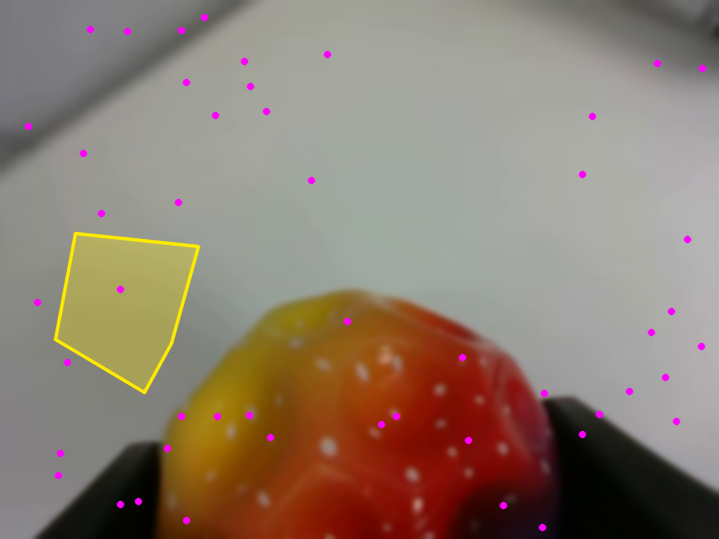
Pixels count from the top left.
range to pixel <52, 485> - 26 cm.
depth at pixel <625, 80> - 24 cm.
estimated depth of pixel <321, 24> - 26 cm.
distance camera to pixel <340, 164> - 26 cm.
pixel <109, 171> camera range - 27 cm.
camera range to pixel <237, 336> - 25 cm.
